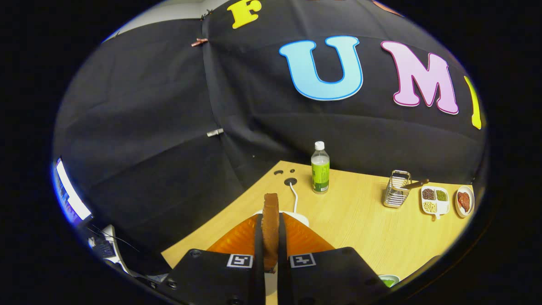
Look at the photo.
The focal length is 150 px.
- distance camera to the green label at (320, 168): 457 mm
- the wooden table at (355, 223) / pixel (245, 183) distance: 805 mm
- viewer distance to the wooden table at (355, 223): 329 mm
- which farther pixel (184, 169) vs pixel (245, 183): pixel (245, 183)
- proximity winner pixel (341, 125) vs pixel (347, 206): pixel (347, 206)
